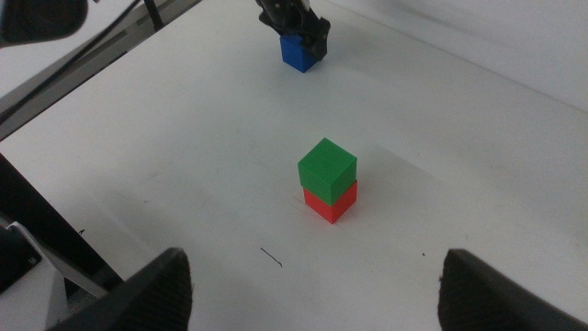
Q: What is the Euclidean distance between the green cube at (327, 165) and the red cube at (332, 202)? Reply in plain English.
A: Estimated: 5 cm.
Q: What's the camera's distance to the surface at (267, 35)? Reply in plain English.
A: It's about 78 cm away.
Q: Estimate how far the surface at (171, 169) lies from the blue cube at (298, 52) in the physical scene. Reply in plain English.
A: Somewhere around 28 cm.
